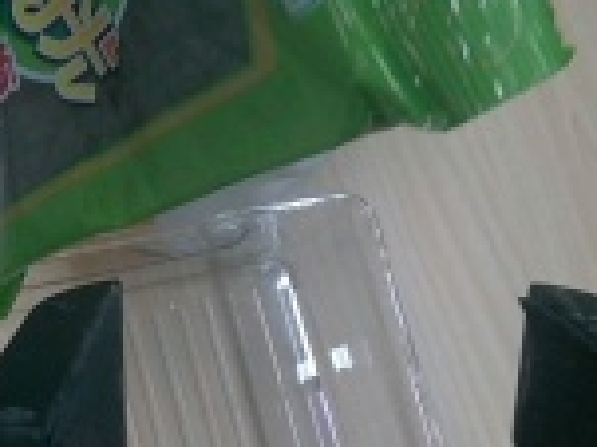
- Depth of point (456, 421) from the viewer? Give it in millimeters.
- About 361 mm
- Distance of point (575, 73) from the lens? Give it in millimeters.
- About 434 mm
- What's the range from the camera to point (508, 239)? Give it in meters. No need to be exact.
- About 0.39 m
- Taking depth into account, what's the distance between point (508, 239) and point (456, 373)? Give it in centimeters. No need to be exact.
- About 7 cm
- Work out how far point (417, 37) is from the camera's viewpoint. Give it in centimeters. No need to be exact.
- About 11 cm
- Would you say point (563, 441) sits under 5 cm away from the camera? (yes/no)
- No
